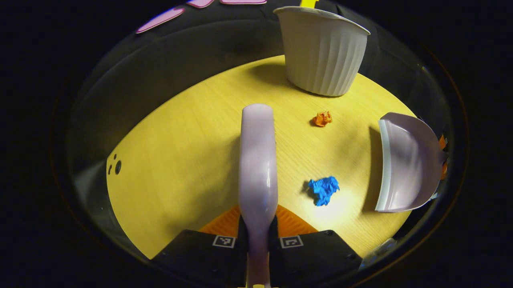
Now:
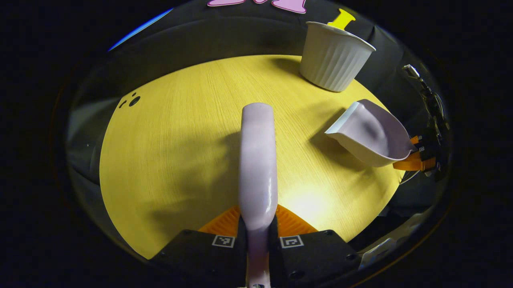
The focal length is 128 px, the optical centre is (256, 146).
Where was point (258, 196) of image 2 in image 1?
moved
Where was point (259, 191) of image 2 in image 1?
moved
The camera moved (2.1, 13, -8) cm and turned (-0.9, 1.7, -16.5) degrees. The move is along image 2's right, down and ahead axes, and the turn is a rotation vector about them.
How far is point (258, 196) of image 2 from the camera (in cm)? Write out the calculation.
Match in image 1: it moved, so can't triangulate
Depth ≈ 11.3 cm
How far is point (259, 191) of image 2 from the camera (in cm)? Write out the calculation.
Match in image 1: it moved, so can't triangulate
Depth ≈ 11.5 cm
